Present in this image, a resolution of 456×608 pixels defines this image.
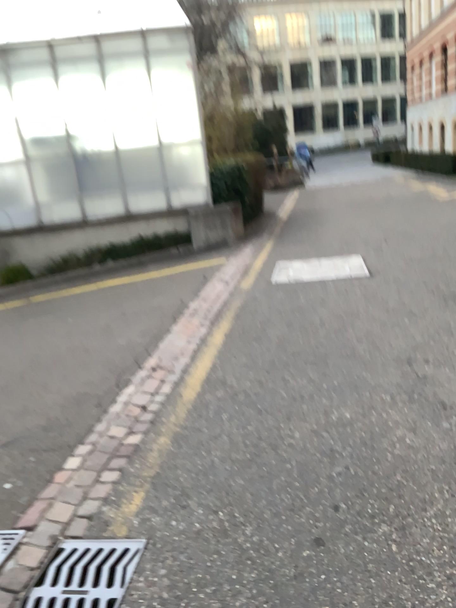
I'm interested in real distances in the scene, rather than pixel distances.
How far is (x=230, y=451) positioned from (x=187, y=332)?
1.95m

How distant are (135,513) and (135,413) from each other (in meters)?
0.93

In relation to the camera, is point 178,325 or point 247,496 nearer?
point 247,496

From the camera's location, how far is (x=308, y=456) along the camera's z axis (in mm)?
2414

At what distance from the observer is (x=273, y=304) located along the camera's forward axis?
16.0ft

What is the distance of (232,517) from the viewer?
6.77ft

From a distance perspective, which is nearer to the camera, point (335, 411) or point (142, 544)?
point (142, 544)

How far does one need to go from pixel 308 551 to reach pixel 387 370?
1.59 meters

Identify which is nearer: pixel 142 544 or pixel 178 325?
pixel 142 544

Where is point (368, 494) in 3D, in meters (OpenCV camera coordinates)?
(0.58, 0.81, 2.10)

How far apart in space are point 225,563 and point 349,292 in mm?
3448

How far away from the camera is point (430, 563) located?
172 centimetres

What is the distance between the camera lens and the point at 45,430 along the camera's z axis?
3.01 metres

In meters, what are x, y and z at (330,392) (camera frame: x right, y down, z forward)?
(0.61, 0.56, 3.02)

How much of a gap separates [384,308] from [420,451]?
2161 mm

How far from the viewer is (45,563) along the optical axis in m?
1.97

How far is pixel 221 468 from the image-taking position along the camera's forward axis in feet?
7.91

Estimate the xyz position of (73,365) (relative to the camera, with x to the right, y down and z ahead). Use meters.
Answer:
(-1.21, 0.54, 4.00)

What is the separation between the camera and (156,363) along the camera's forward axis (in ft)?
12.5

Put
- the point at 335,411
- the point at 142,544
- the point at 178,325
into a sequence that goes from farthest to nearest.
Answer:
the point at 178,325, the point at 335,411, the point at 142,544

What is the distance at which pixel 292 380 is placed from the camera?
3252mm

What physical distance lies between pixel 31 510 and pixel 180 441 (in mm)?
786

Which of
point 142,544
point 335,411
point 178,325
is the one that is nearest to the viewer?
point 142,544
